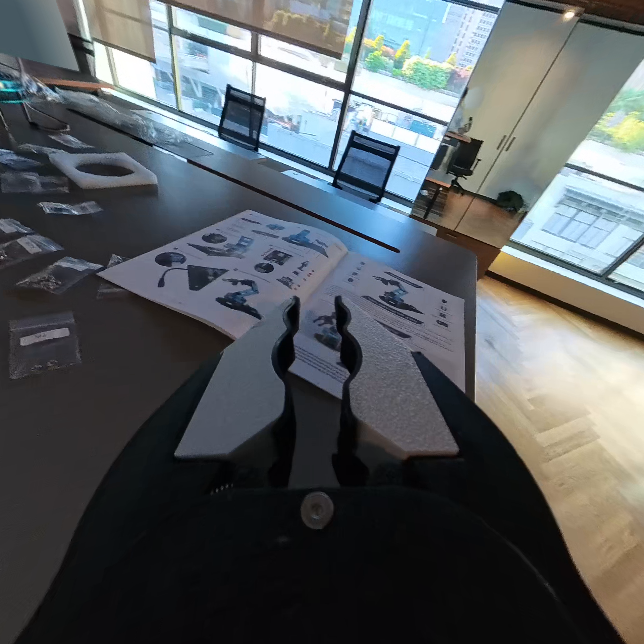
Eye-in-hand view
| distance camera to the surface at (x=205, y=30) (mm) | 3221 |
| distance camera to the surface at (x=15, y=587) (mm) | 132 |
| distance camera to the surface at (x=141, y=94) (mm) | 4006 |
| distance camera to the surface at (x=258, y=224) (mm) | 467 |
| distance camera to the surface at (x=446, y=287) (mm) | 463 |
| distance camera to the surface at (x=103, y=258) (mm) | 317 |
